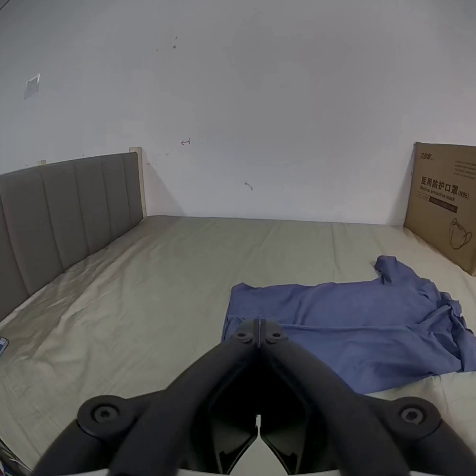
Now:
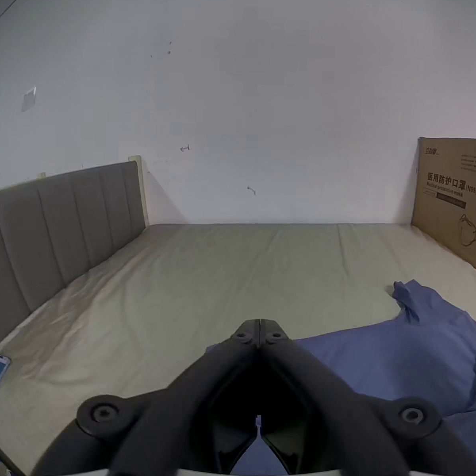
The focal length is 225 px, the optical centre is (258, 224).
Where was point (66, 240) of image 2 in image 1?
[67, 226]
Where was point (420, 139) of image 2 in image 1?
[416, 144]
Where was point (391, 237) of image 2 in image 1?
[384, 237]
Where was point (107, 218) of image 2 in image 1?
[107, 207]
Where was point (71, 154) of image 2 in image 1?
[73, 143]
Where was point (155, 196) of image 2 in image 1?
[154, 187]
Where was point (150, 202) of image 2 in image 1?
[148, 194]
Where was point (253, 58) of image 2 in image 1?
[257, 57]
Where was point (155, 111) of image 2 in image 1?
[158, 104]
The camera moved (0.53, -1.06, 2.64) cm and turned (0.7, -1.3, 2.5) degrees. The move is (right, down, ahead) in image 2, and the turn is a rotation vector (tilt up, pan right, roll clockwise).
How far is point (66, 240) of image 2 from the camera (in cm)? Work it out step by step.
Match in image 1: (67, 226)
Lens distortion: too large to triangulate
Estimated depth ≈ 56.2 cm
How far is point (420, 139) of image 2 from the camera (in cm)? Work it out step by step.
Match in image 1: (416, 144)
Lens distortion: too large to triangulate
Estimated depth ≈ 96.1 cm
